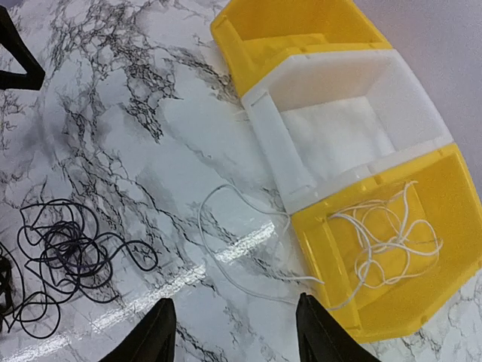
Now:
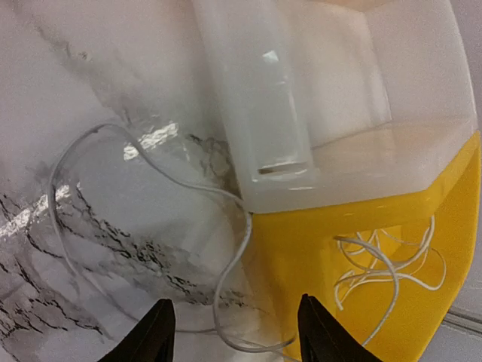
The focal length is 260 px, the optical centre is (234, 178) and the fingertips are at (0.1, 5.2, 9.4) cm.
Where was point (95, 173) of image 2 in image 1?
[219, 206]
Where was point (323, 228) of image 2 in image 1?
[318, 212]
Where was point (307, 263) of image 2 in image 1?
[317, 234]
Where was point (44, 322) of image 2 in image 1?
[183, 281]
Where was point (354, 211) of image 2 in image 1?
[329, 200]
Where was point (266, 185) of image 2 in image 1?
[292, 199]
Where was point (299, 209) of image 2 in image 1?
[307, 206]
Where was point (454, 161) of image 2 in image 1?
[404, 164]
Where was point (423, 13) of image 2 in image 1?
[398, 85]
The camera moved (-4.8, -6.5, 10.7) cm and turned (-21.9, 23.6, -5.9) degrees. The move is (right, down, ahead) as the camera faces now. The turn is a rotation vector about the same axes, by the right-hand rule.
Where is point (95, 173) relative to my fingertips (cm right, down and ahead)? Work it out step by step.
Same point in image 1: (219, 206)
Lens distortion: significant, but it mostly cancels in the depth
Without the rotation = (219, 206) rotated by (21.9, -23.6, 5.9) degrees = (100, 92)
Disparity in y = 92 - 173 = -81 px
Pixels from centre = 92 - 178 = -86 px
Depth = (focal length × move down - pixels from centre × move ahead) / disparity = (260 × (-6.5) - (-86) × 10.7) / (-81) = (-1690 - (-920.2)) / (-81) = -769.8 / (-81) = 9.5 cm
Right of the camera ≈ -5.7 cm
Down from the camera ≈ -0.2 cm
From the fingertips = (right, down, depth) - fingertips = (-5.7, -0.2, 9.5) - (0.1, 5.2, 9.4) = (-5.8, -5.4, 0.1) cm
Is that point where the fingertips would close? no
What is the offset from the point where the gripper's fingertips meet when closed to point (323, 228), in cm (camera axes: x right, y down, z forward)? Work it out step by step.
Same point in image 1: (318, 212)
Lens distortion: small
Without the rotation = (318, 212) rotated by (21.9, -23.6, 5.9) degrees = (209, 113)
Disparity in y = 113 - 228 = -115 px
Pixels from centre = 113 - 178 = -65 px
Depth = (focal length × move down - pixels from centre × move ahead) / disparity = (260 × (-6.5) - (-65) × 10.7) / (-115) = (-1690 - (-695.5)) / (-115) = -994.5 / (-115) = 8.6 cm
Right of the camera = (x - centre x) × depth / focal length = (323 - 234) × 8.6 / 260 = 2.9 cm
Down from the camera = (y - centre y) × depth / focal length = (228 - 178) × 8.6 / 260 = 1.7 cm
From the fingertips = (right, down, depth) - fingertips = (2.9, 1.7, 8.6) - (0.1, 5.2, 9.4) = (2.8, -3.5, -0.8) cm
Is that point where the fingertips would close? no
